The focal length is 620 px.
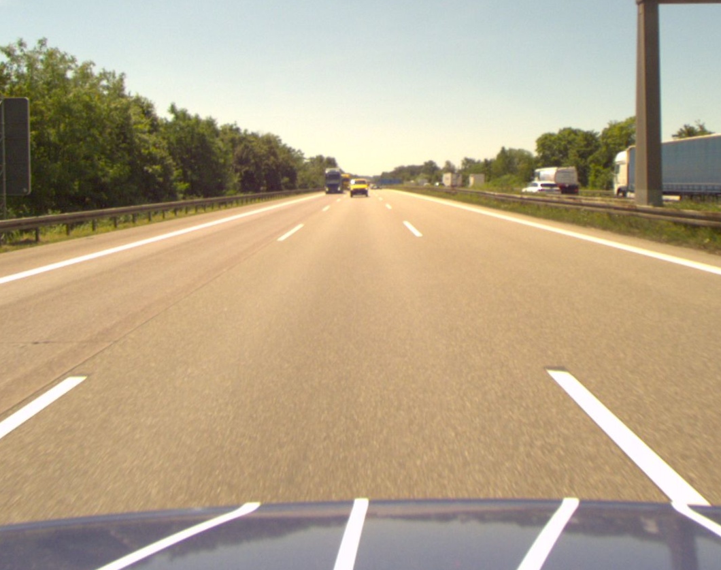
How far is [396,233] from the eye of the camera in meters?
18.6

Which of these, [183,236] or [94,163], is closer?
[183,236]

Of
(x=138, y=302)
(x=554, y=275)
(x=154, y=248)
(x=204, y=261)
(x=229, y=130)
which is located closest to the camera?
(x=138, y=302)

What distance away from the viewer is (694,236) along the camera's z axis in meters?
13.1

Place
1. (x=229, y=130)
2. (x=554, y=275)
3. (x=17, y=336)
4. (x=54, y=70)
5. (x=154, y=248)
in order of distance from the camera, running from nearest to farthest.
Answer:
(x=17, y=336) < (x=554, y=275) < (x=154, y=248) < (x=54, y=70) < (x=229, y=130)

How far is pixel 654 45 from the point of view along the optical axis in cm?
1675

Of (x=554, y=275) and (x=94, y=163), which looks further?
(x=94, y=163)

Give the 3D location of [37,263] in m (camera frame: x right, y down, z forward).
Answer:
(-7.21, -0.54, 13.90)

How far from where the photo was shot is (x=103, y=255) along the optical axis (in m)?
14.9

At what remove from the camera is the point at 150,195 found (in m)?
38.2

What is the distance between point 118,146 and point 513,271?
96.4ft

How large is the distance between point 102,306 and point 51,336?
162cm

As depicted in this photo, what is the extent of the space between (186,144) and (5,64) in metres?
24.3

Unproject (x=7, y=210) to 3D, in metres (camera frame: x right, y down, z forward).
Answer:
(-14.08, -3.06, 24.43)

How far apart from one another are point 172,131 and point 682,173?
3852 centimetres

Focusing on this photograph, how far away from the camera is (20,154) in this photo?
18881 millimetres

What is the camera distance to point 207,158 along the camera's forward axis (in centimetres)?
5091

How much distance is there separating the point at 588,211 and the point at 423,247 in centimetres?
713

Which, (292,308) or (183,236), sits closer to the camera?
(292,308)

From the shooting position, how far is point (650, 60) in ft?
55.0

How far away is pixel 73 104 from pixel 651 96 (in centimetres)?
2544

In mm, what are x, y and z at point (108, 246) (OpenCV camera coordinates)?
(-7085, -1162, 17364)

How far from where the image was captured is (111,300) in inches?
364
